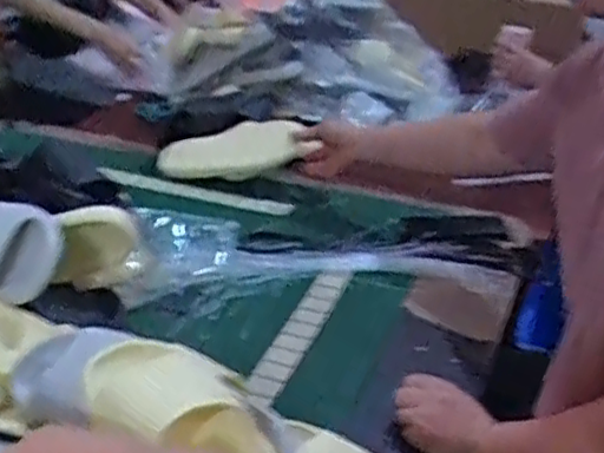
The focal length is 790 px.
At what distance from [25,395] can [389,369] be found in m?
0.474

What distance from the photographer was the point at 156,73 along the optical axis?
7.004 feet

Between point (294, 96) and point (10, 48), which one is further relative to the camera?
point (10, 48)

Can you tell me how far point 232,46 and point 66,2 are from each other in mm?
607

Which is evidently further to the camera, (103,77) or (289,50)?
(103,77)

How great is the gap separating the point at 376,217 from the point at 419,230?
7.9 centimetres

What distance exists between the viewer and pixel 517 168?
108.9 centimetres

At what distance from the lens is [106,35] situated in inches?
86.27

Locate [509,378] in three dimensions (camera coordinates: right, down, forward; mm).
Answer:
(262, 192, 1000)

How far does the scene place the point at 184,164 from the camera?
1530 millimetres

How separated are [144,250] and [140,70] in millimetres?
1159

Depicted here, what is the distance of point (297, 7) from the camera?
205.5 centimetres

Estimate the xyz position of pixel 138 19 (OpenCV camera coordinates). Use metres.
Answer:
(-0.460, -0.583, 2.218)

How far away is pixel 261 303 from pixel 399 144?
1.307 ft

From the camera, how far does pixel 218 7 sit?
1.993 metres

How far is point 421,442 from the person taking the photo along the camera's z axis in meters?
0.831

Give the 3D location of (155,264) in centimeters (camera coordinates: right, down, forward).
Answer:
(-20.5, 5.3, 109.8)

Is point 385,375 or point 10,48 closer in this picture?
point 385,375

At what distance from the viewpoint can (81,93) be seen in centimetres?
216.5

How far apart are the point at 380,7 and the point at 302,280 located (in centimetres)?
137.0

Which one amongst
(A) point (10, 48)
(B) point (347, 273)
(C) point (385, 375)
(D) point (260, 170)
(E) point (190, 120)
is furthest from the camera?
(A) point (10, 48)

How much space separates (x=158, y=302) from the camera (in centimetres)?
108.4

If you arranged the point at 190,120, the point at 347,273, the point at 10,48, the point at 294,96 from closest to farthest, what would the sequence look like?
the point at 347,273 < the point at 190,120 < the point at 294,96 < the point at 10,48
